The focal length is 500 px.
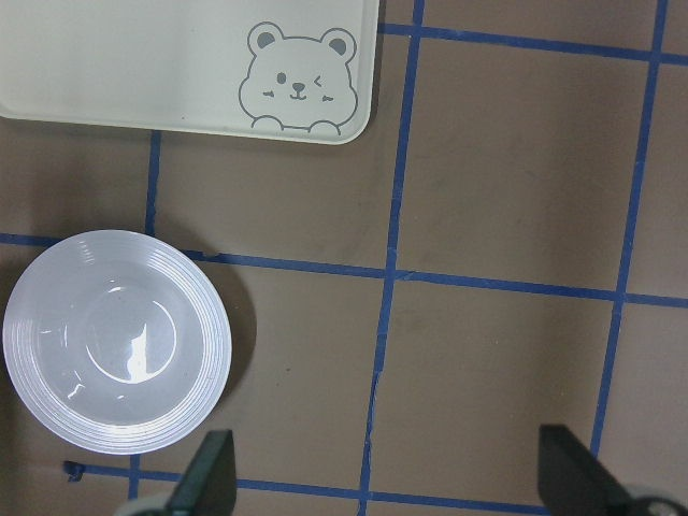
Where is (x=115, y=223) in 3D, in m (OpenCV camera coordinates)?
(-0.233, -0.035, 0.504)

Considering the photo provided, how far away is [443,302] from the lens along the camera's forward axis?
0.51 meters

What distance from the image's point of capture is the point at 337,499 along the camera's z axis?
1.759 feet

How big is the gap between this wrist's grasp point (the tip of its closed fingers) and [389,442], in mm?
395

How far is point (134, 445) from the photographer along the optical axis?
1.641 ft

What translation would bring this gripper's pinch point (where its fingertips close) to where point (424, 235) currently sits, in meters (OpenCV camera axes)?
(0.067, -0.080, 0.345)

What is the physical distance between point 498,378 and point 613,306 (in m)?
0.14

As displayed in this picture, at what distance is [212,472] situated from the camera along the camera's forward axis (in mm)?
124

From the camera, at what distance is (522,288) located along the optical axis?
0.51m

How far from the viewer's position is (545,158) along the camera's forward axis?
497mm

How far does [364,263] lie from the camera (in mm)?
508

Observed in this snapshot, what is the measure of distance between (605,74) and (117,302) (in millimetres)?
535

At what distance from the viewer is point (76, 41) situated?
48.2 centimetres

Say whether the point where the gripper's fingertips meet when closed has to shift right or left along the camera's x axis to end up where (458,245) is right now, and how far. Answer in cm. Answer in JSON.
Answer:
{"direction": "right", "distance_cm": 10.2}

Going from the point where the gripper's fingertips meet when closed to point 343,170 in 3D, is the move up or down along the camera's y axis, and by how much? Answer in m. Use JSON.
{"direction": "up", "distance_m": 0.145}

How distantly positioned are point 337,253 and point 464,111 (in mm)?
189

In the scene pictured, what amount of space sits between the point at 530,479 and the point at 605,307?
0.20 meters

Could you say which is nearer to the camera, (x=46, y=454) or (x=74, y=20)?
(x=74, y=20)

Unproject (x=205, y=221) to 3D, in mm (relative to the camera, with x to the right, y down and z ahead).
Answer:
(-141, -36, 504)

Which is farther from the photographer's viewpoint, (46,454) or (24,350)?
(46,454)

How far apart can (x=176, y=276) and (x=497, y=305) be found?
1.052 feet

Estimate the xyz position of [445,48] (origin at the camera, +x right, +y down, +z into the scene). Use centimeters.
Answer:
(9.6, -20.3, 48.6)

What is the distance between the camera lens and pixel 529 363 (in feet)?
1.71

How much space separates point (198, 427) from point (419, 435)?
0.23 m
